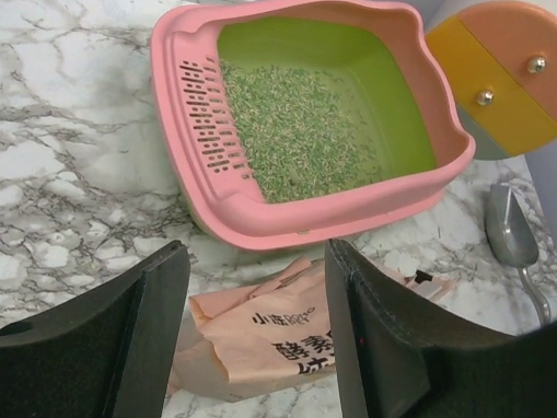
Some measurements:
How far is it from the grey metal scoop at <513, 239> over to pixel <344, 366>?
Just about 67.7 centimeters.
In the actual world, pixel <526, 324> is how far from pixel <240, 228>?
Approximately 53.6 centimeters.
Which is the far one, pixel <344, 366> or the grey metal scoop at <513, 239>?
The more distant is the grey metal scoop at <513, 239>.
Depth estimate for pixel <347, 97>, please.
That's 63.8 centimeters.
Where along the depth axis is pixel <385, 370>, counting from the camera?
It's 7.2 centimeters away.
Which is closer: pixel <526, 324>, pixel <240, 228>?
Pixel <240, 228> is closer to the camera.
camera to pixel <508, 22> distance pls
50.8 centimeters from the camera.
